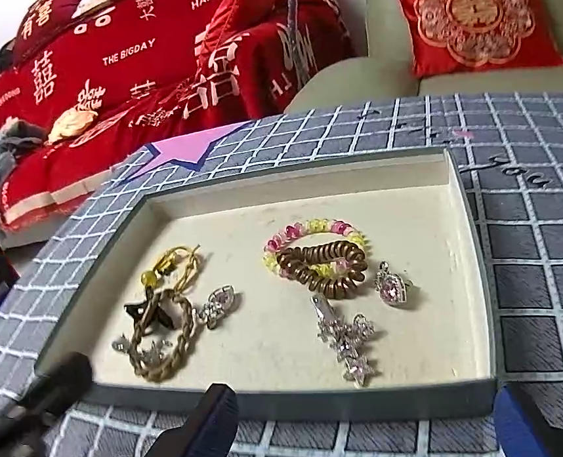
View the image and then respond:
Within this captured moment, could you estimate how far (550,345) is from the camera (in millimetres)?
170

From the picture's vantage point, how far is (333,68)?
0.873m

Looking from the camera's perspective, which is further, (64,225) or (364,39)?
(364,39)

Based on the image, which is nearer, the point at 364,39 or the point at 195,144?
the point at 195,144

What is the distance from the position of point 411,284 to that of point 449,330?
1.54 inches

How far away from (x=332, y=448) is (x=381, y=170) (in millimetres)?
221

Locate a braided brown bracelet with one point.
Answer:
(178, 345)

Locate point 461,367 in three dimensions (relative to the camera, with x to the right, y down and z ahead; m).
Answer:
(0.089, 0.069, 0.179)

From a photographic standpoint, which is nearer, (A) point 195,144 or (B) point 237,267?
(B) point 237,267

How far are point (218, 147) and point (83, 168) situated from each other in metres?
0.950

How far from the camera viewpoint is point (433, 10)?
877mm

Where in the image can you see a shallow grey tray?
(310,405)

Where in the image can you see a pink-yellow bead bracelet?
(316, 230)

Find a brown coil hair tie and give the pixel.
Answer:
(326,269)

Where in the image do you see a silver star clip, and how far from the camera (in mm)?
[345,339], 209 mm

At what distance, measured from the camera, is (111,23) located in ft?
5.155

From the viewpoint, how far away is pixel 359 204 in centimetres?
31.8

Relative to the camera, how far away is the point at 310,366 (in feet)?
0.688

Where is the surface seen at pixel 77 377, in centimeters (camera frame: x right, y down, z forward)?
(-8.6, 5.6, 14.2)

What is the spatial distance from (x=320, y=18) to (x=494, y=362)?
1426mm

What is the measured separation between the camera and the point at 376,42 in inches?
43.26

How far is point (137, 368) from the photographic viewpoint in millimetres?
238
